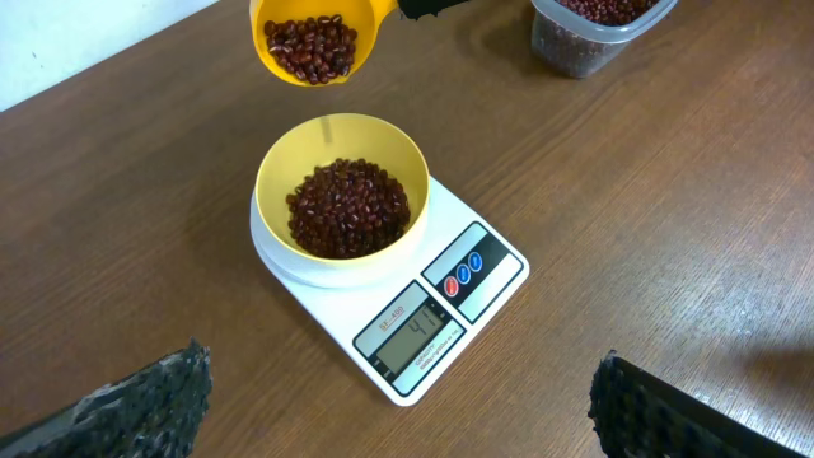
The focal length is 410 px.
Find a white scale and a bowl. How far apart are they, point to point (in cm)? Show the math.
White scale: at (402, 322), depth ≈ 30.8 cm
Bowl: at (346, 135), depth ≈ 32.3 cm
Gap in the image plane ≈ 14.9 cm
Depth gap = 32.3 − 30.8 = 1.5 cm
Total distance = √(gap in the image plane² + depth gap²) = √(14.9² + 1.5²) = 15.0 cm
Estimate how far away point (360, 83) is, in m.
0.44
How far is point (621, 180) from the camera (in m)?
0.39
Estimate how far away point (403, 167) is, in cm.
31.8
